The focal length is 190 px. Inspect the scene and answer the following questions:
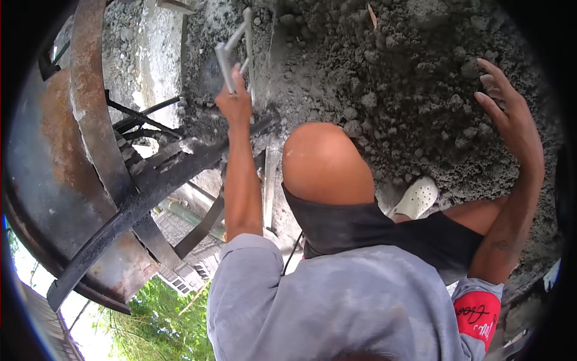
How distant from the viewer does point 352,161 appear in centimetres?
19.7

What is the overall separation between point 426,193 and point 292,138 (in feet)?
1.608

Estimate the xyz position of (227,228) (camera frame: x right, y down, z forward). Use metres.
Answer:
(-0.122, 0.076, 0.356)

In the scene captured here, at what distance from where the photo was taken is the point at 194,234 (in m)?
0.578

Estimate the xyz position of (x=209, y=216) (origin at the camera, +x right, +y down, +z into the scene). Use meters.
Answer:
(-0.289, 0.096, 0.640)

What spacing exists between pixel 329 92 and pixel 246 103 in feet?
0.998

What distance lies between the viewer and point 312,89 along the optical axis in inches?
20.65

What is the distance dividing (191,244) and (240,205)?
0.345m

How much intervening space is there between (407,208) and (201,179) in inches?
46.05

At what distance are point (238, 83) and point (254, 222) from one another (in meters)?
0.280

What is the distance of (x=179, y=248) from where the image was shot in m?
0.532

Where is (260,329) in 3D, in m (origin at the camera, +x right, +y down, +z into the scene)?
(-0.027, 0.139, 0.146)

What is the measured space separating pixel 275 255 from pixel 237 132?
25.2cm

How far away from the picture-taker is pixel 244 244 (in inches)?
10.82

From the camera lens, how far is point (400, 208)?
52.1 centimetres

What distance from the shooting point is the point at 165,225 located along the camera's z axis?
1481 millimetres

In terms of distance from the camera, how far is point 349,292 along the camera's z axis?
191 mm

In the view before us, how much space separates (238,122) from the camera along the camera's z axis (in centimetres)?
34.9
